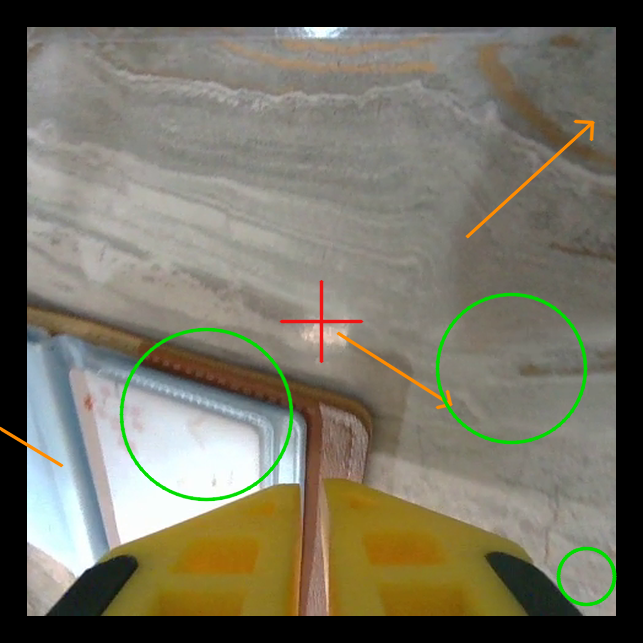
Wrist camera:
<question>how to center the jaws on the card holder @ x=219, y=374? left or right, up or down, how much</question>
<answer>left by 2.0 centimetres, up by 1.5 centimetres</answer>
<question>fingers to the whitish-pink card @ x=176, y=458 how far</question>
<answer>4.2 centimetres</answer>
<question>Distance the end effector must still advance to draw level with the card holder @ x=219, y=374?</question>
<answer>2.3 centimetres</answer>
